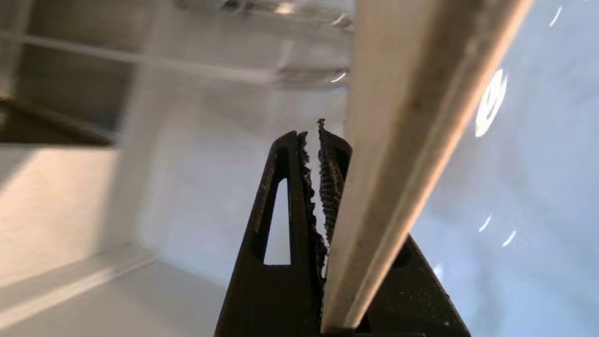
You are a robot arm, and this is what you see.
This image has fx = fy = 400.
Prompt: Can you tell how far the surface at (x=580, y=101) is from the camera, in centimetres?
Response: Estimated at 55.7 centimetres.

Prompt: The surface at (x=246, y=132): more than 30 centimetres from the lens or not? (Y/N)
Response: Y.

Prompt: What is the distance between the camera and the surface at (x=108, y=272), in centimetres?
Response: It's 53.2 centimetres away.

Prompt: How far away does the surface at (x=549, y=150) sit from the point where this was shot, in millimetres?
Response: Roughly 528 millimetres.

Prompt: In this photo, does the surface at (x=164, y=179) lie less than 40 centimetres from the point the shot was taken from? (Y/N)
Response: N.

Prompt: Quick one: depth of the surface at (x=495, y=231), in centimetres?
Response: I'd estimate 50.8 centimetres.

